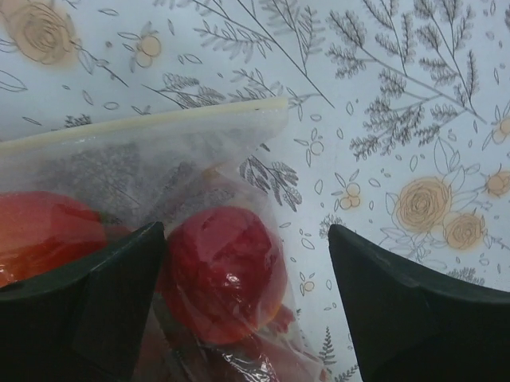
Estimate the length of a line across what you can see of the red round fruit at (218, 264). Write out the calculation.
Real size ≈ 5.9 cm
Edges: (194, 215), (252, 331)
Apparent size = √((252 − 194)² + (331 − 215)²) = 130 px
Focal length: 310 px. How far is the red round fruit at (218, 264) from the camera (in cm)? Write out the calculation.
Distance from the camera = focal length × real size / apparent size = 310 × 5.9 / 130 = 14.1 cm
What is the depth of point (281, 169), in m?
0.187
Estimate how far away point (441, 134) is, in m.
0.193
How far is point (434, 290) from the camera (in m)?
0.072
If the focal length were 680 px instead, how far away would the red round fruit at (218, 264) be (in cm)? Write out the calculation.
Distance from the camera = focal length × real size / apparent size = 680 × 5.9 / 130 = 30.9 cm
